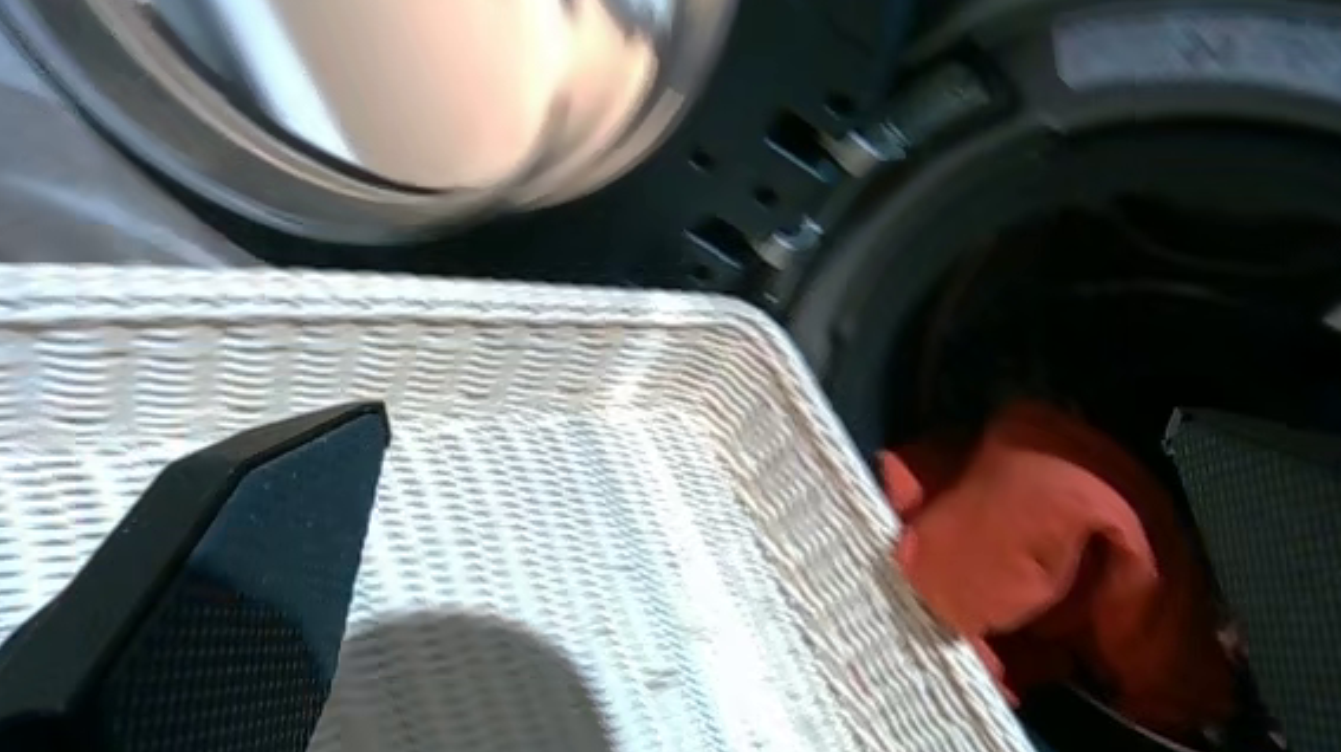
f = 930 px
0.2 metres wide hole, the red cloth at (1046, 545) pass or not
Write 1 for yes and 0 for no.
1
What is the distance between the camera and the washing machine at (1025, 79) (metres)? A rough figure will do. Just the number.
0.36
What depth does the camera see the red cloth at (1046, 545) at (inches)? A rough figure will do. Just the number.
15
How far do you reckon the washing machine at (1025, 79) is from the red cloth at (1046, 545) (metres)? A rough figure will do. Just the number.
0.19
